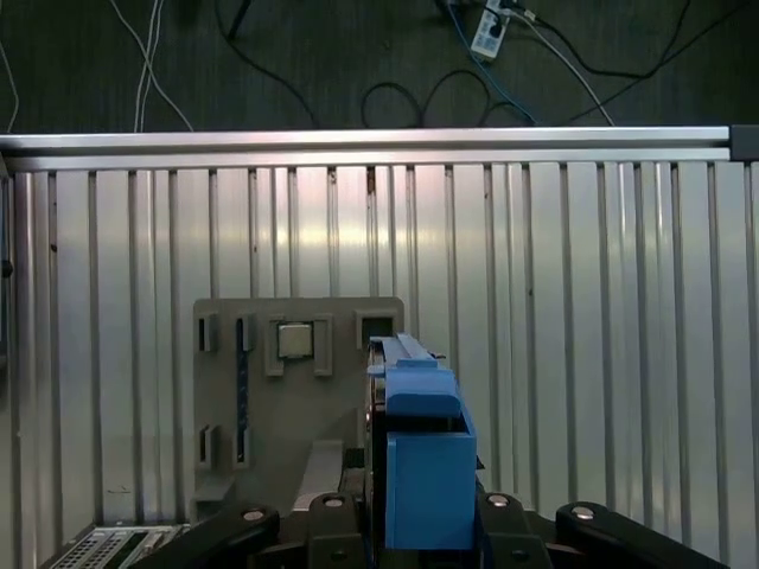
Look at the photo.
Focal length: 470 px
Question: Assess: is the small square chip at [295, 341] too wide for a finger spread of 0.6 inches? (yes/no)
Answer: Yes

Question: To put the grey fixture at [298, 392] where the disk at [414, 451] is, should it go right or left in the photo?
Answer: Right

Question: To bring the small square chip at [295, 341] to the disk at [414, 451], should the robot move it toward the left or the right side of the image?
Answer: Right

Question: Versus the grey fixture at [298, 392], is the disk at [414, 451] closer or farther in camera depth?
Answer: Closer

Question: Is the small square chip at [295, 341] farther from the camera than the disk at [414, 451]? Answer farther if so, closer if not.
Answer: Farther

